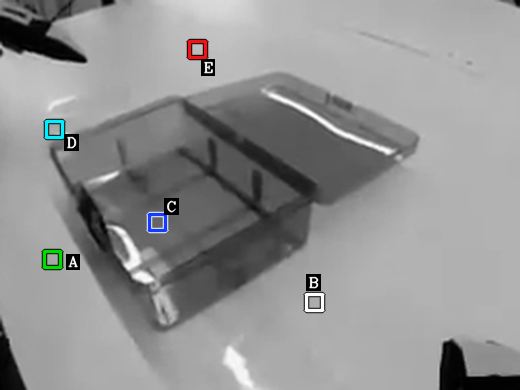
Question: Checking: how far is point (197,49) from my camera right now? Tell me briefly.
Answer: 543 millimeters, roughly.

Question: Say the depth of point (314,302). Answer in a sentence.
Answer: It's 227 millimeters away.

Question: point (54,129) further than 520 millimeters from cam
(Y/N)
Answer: N

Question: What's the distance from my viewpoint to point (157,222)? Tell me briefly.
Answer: Roughly 276 millimeters.

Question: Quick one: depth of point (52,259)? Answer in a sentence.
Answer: It's about 250 millimeters away.

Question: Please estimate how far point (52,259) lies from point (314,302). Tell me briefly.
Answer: Best guess: 176 millimeters.

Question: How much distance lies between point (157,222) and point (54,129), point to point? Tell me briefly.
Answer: Close to 202 millimeters.

